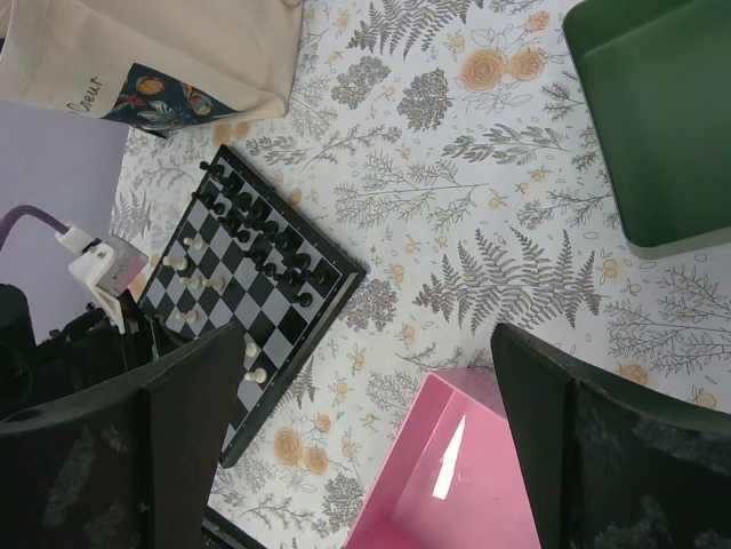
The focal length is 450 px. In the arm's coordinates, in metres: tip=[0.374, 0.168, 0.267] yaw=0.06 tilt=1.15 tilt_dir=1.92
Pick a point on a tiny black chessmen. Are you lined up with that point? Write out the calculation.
Tiny black chessmen: pixel (244, 262)
Going straight down, the gripper lands at: (538, 355)
Error right in the image ≈ -0.314 m
Error up in the image ≈ 0.114 m
Image right, in the arm's axes = (cos(yaw), sin(yaw)) = (cos(0.06), sin(0.06)) = (0.998, 0.060)
Image up, in the arm's axes = (-sin(yaw), cos(yaw)) = (-0.060, 0.998)
Move = error right × image right + error up × image up = -0.314 × (0.998, 0.060) + 0.114 × (-0.060, 0.998) = (-0.320, 0.095) m
New position = tip + move = (0.374, 0.168) + (-0.320, 0.095) = (0.054, 0.263) m
Distance to move = √((-0.320)² + 0.095²) = 0.334 m
Lined up (within 0.02 m)? 0.334 ≥ 0.02, so no
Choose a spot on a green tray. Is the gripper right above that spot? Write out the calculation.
Green tray: pixel (651, 57)
Going straight down, the gripper lands at: (538, 355)
Error right in the image ≈ 0.103 m
Error up in the image ≈ 0.217 m
Image right, in the arm's axes = (cos(yaw), sin(yaw)) = (cos(0.06), sin(0.06)) = (0.998, 0.060)
Image up, in the arm's axes = (-sin(yaw), cos(yaw)) = (-0.060, 0.998)
Move = error right × image right + error up × image up = 0.103 × (0.998, 0.060) + 0.217 × (-0.060, 0.998) = (0.090, 0.223) m
New position = tip + move = (0.374, 0.168) + (0.090, 0.223) = (0.464, 0.391) m
Distance to move = √(0.090² + 0.223²) = 0.240 m
Lined up (within 0.02 m)? 0.240 ≥ 0.02, so no
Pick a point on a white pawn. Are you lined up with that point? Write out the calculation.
White pawn: pixel (257, 376)
Going straight down, the gripper lands at: (538, 355)
Error right in the image ≈ -0.293 m
Error up in the image ≈ -0.016 m
Image right, in the arm's axes = (cos(yaw), sin(yaw)) = (cos(0.06), sin(0.06)) = (0.998, 0.060)
Image up, in the arm's axes = (-sin(yaw), cos(yaw)) = (-0.060, 0.998)
Move = error right × image right + error up × image up = -0.293 × (0.998, 0.060) + (-0.016) × (-0.060, 0.998) = (-0.291, -0.034) m
New position = tip + move = (0.374, 0.168) + (-0.291, -0.034) = (0.083, 0.134) m
Distance to move = √((-0.291)² + (-0.034)²) = 0.293 m
Lined up (within 0.02 m)? 0.293 ≥ 0.02, so no
